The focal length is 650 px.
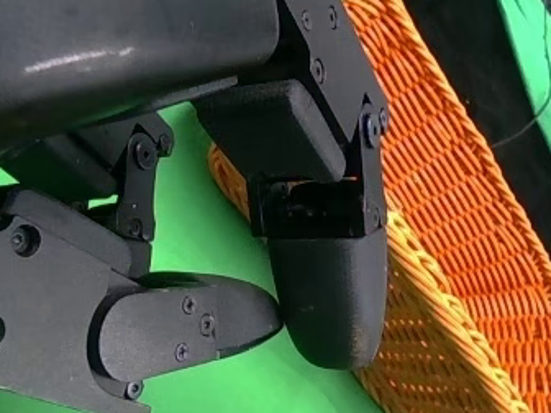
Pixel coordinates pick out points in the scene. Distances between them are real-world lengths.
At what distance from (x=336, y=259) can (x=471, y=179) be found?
35.1cm

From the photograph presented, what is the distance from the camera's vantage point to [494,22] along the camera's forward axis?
0.846 meters

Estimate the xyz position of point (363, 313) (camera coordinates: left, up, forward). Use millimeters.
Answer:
(-18, -23, 134)

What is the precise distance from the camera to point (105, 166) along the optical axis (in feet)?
0.405

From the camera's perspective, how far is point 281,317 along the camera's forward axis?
0.140 m

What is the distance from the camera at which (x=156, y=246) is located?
29.0cm

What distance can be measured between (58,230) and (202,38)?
0.038m

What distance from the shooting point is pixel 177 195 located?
31.6 centimetres

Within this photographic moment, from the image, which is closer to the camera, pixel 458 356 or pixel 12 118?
pixel 12 118

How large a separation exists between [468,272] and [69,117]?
0.441 meters

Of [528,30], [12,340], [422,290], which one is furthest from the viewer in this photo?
[528,30]

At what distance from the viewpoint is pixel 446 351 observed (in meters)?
0.311

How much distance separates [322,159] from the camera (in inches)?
4.53

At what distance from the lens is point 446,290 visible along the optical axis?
300 millimetres

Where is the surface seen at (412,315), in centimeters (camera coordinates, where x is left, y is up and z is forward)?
(-6.7, -5.4, 31.3)

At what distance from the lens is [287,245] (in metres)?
0.131

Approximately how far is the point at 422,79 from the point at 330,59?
0.332 meters

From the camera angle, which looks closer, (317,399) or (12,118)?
(12,118)

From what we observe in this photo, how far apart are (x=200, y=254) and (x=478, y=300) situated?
252 millimetres

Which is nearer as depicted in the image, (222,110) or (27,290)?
(27,290)

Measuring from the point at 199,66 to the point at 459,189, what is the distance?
404 millimetres

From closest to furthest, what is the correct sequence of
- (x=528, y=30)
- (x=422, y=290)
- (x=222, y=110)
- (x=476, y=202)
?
(x=222, y=110) → (x=422, y=290) → (x=476, y=202) → (x=528, y=30)

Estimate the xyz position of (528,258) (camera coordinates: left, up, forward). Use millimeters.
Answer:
(-187, -38, 467)
